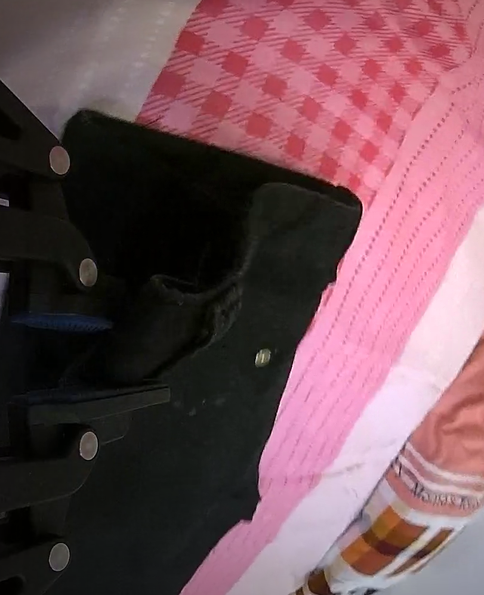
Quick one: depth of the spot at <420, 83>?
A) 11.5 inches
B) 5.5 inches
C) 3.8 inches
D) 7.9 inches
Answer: D
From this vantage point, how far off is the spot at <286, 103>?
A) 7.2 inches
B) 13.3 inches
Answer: A
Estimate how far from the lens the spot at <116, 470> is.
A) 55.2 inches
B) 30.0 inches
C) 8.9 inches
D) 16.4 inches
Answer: C
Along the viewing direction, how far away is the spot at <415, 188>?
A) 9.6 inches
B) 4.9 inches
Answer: A
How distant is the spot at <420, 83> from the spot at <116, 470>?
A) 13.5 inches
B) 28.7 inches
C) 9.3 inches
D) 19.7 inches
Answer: A
